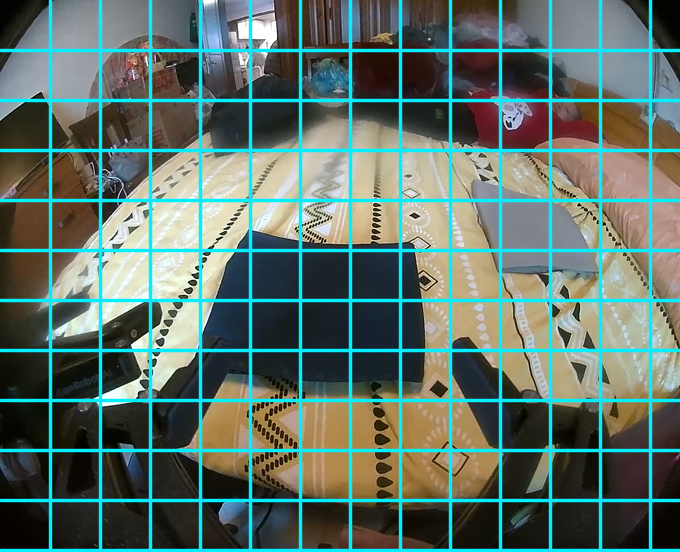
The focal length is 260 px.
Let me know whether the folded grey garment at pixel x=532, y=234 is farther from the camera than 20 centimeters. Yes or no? Yes
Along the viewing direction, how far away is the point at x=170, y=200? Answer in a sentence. The range from the camera to the point at x=170, y=200 is 66.3 centimeters.
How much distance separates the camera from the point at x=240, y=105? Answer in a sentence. The point at x=240, y=105 appears at a camera distance of 79.3 centimeters.
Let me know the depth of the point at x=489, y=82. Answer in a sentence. From the viewpoint of this photo, the point at x=489, y=82 is 106.9 centimeters away.
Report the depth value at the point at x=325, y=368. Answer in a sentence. From where the picture was taken, the point at x=325, y=368 is about 31.7 centimeters away.
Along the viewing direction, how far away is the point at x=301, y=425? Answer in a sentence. The camera sees the point at x=301, y=425 at a depth of 28.5 centimeters.
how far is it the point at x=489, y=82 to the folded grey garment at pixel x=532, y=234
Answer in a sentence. The actual distance between the point at x=489, y=82 and the folded grey garment at pixel x=532, y=234 is close to 130.1 centimeters.
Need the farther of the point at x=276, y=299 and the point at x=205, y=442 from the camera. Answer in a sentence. From the camera's viewpoint, the farther of the point at x=276, y=299 and the point at x=205, y=442 is the point at x=276, y=299.
